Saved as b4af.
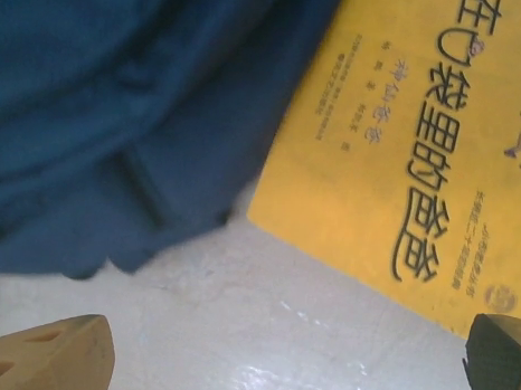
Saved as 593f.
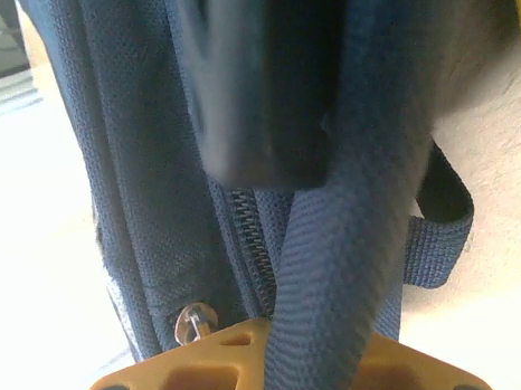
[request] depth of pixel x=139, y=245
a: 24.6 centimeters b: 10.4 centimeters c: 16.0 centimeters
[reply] b
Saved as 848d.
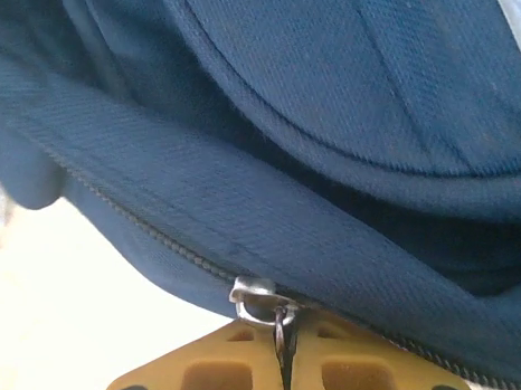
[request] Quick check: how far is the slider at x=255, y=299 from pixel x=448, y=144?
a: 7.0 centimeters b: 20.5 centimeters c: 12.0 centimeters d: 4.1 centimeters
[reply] d
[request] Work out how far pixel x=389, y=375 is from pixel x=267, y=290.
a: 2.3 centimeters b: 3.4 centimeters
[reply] a
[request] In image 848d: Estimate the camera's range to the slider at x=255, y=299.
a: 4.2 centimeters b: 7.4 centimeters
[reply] b
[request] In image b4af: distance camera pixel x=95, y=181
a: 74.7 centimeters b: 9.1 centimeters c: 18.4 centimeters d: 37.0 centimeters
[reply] c
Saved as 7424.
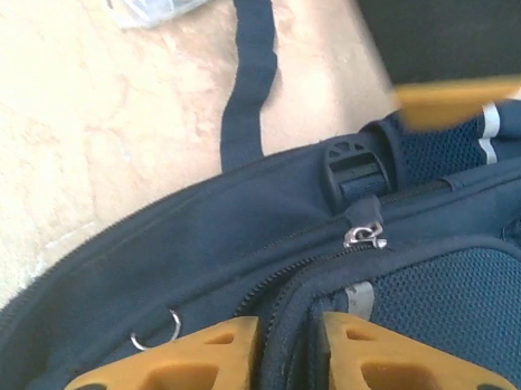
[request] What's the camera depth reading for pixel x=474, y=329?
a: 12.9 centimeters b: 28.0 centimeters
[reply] a
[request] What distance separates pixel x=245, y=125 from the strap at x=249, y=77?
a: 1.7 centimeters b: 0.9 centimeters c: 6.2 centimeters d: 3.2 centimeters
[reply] d
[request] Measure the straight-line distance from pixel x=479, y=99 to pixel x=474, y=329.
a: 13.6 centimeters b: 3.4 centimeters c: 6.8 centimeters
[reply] c
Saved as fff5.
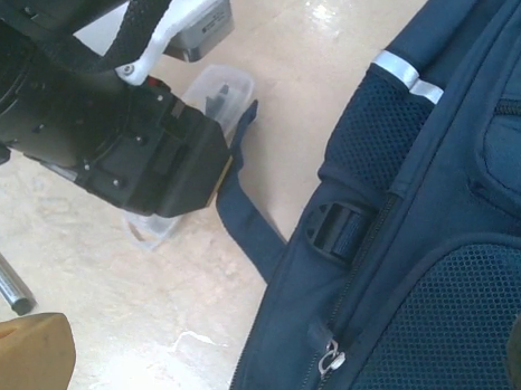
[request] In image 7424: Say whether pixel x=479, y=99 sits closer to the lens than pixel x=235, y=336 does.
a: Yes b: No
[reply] b
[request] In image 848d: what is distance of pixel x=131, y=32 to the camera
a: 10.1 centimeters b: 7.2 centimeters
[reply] a
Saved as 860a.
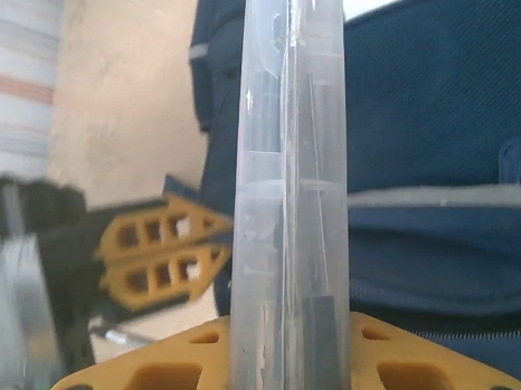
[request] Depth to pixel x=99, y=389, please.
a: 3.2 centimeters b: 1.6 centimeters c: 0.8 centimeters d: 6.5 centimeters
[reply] d
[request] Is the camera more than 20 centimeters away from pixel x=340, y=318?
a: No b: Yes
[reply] a
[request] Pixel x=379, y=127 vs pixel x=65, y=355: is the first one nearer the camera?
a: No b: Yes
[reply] a
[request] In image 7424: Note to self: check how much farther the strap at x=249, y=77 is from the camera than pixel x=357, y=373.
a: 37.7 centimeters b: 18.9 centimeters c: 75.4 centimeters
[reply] b
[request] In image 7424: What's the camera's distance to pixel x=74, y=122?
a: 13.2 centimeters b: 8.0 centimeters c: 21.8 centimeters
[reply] c
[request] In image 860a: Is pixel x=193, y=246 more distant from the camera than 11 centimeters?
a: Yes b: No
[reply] a
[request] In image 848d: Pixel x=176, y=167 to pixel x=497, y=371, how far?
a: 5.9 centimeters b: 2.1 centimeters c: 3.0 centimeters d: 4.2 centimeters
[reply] a
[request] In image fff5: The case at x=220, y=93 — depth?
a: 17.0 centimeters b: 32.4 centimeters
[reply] b
